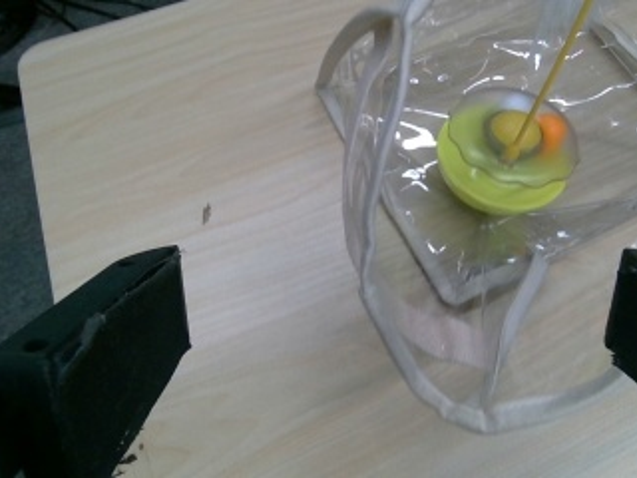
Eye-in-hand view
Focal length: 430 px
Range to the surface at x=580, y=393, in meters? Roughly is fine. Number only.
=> 0.15
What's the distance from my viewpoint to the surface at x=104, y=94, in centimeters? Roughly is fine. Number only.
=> 37
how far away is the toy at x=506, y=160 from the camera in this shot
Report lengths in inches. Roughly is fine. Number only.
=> 10
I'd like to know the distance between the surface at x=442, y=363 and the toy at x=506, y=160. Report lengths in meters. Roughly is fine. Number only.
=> 0.13
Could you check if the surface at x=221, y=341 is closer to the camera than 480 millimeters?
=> yes
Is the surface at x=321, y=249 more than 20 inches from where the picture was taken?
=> no
